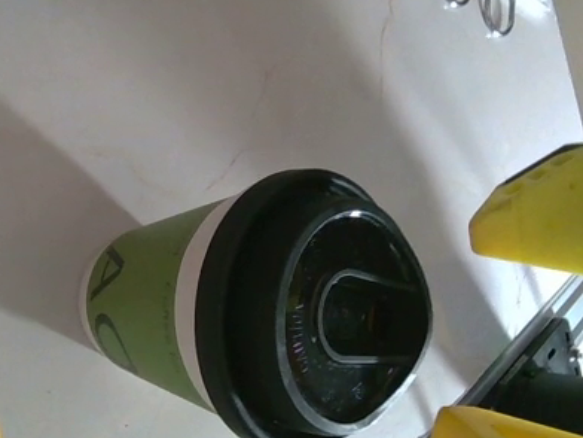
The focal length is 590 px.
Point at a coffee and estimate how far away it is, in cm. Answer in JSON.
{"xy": [243, 313], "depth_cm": 16.0}
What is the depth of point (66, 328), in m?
0.253
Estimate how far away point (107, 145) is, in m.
0.272
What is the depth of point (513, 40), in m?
0.519
